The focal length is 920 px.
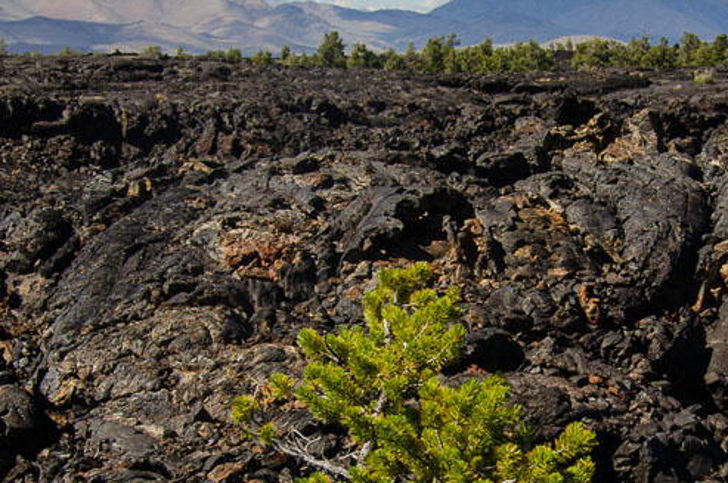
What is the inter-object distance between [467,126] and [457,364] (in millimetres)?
21473

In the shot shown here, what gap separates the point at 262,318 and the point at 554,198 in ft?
28.7

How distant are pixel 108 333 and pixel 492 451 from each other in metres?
11.5

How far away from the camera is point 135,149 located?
43.5 meters

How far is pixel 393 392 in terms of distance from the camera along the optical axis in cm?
1304

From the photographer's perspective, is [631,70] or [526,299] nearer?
[526,299]

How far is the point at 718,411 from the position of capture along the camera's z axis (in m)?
20.2

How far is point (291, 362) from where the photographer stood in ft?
64.5

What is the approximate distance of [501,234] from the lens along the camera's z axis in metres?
23.4

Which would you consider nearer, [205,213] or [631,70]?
[205,213]

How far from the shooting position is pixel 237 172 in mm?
29406

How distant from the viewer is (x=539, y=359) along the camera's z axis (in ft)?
63.8

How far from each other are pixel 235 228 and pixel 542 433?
10882 mm

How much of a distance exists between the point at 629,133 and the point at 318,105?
20.2 m

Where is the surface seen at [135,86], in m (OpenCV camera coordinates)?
(-11.94, -8.08, 51.72)

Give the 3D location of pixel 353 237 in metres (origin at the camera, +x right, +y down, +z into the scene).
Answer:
(-0.23, -0.09, 23.36)

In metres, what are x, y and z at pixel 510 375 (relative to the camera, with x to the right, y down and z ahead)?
(3.03, 2.78, 18.80)

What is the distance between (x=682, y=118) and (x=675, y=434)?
69.7 ft

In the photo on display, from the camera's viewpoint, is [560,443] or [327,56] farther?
[327,56]

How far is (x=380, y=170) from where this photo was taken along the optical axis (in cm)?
2742

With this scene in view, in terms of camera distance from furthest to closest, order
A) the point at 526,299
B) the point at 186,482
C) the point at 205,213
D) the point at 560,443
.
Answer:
the point at 205,213, the point at 526,299, the point at 186,482, the point at 560,443

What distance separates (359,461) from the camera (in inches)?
538

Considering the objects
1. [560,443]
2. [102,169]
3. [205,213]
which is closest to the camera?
[560,443]
